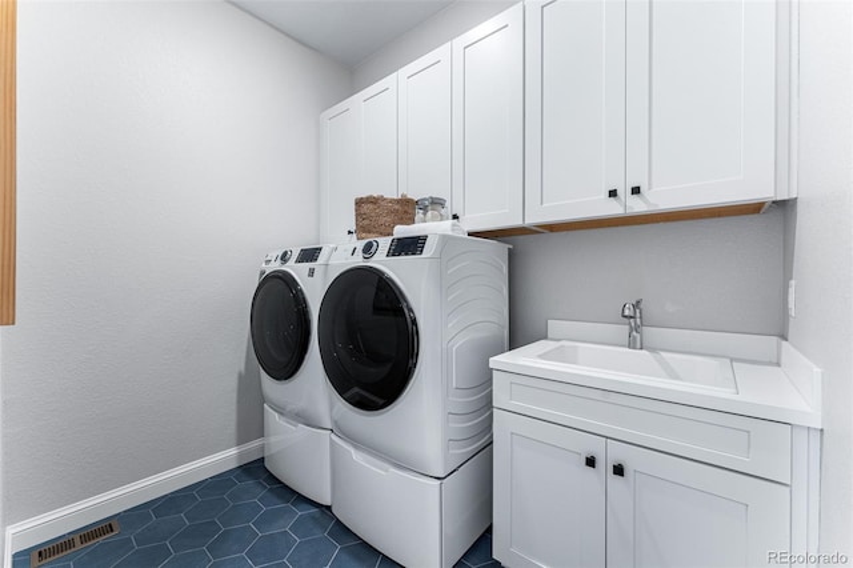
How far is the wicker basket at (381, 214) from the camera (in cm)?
190.4
